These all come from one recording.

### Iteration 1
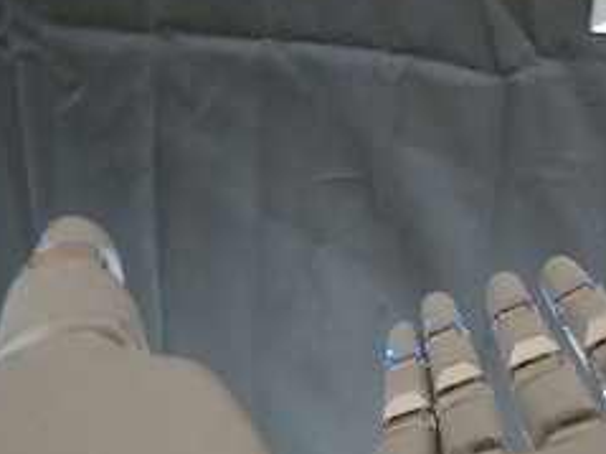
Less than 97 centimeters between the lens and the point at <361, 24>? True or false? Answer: true
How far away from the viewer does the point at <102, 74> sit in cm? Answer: 50.7

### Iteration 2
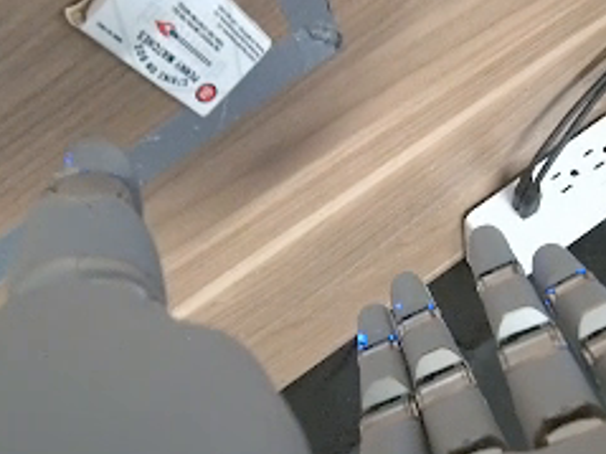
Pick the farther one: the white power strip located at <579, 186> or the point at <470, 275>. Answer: point at <470, 275>

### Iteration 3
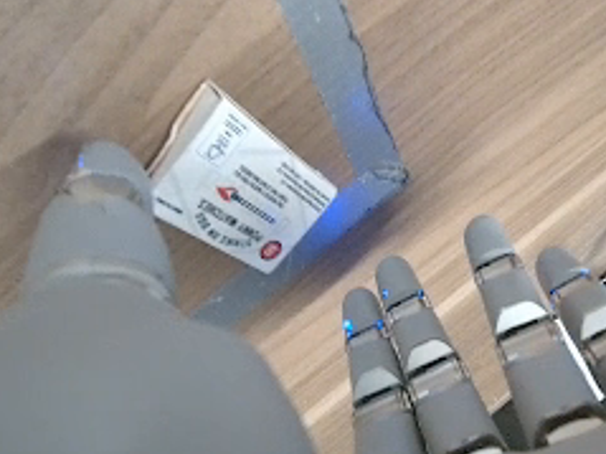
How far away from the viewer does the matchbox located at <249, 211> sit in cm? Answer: 18.1
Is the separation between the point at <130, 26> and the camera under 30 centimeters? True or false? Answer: true
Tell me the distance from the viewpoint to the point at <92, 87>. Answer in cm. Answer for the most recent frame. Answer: 15.7
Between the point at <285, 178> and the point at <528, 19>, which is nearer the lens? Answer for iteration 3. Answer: point at <285, 178>
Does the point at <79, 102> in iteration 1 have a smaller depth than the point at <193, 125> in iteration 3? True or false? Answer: false
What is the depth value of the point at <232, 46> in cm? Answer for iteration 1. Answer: 48.8
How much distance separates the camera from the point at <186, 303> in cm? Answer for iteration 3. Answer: 20.7
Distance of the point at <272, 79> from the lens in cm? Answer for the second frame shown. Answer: 24.7
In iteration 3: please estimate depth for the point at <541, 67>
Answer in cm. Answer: 22.7
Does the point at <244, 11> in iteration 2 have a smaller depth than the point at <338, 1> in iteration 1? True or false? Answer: true
